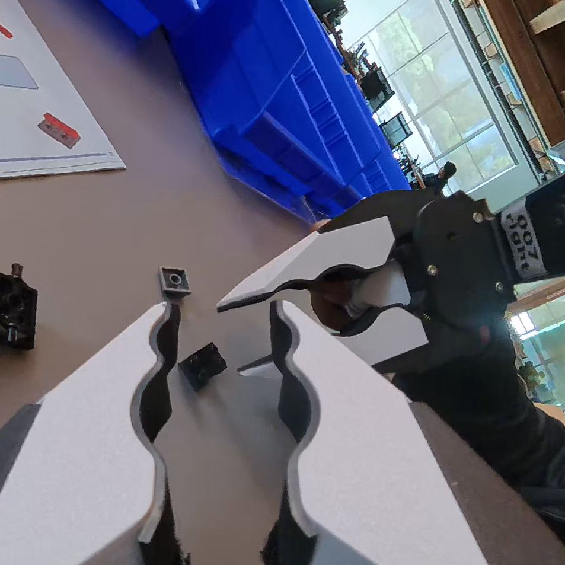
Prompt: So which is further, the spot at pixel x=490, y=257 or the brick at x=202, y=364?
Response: That would be the spot at pixel x=490, y=257.

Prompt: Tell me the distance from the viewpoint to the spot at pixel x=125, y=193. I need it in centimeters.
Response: Around 27.0 centimeters.

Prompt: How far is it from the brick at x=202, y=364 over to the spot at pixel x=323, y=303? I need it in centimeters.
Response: It's about 11.3 centimeters.

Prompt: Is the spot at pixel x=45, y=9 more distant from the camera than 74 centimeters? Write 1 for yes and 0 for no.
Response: 0

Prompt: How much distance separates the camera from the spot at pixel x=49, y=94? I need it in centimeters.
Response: 25.5 centimeters, roughly.

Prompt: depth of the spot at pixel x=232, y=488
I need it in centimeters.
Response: The depth is 21.7 centimeters.

